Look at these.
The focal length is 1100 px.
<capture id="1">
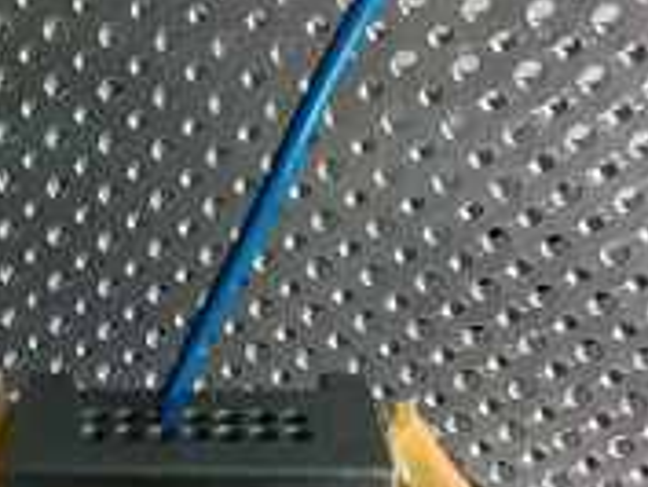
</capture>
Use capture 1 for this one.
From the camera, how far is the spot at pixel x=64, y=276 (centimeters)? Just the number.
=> 42.5
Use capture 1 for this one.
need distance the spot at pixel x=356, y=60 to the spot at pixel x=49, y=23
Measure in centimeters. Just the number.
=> 10.7
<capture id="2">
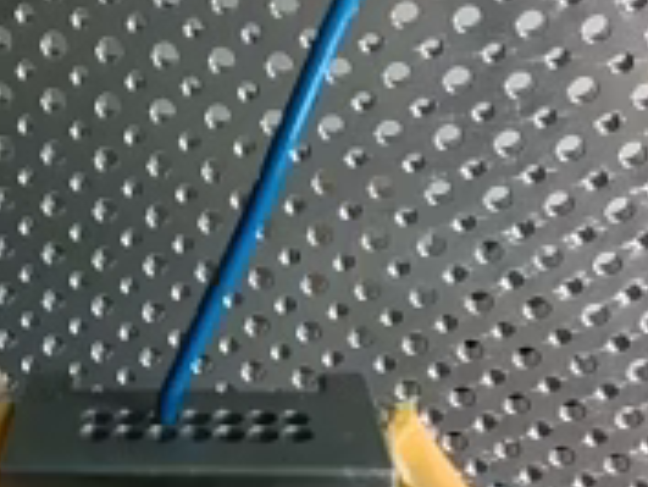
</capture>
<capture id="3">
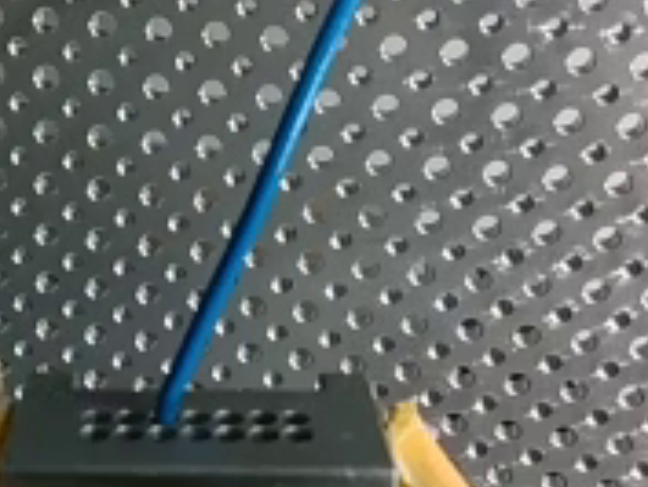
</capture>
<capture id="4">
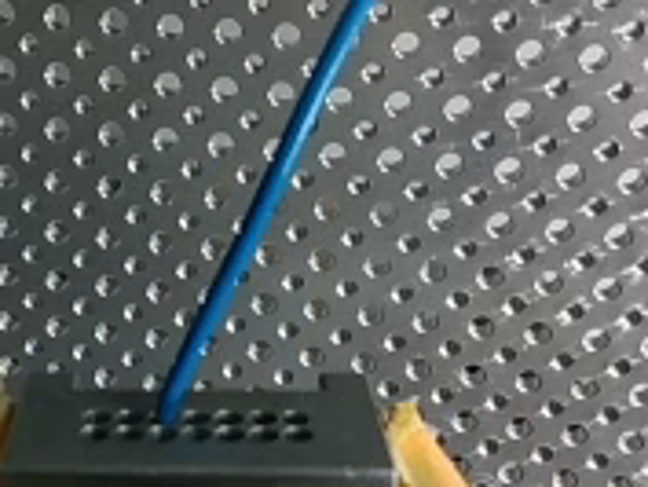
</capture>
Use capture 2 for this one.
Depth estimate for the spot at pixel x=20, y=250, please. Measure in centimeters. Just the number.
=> 41.2
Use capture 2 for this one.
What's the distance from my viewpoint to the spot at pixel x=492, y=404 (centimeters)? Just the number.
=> 42.8
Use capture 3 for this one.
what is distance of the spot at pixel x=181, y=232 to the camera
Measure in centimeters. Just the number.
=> 40.4
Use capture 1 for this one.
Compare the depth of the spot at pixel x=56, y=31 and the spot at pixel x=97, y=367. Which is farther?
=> spot at pixel x=97, y=367
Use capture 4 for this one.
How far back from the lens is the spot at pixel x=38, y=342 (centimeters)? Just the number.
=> 42.7
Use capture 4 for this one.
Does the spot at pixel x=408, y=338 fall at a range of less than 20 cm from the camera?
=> nope
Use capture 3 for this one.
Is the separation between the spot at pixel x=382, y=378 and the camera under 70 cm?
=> yep
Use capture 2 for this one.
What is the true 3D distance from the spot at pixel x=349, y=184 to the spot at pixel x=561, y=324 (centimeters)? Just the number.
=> 9.3
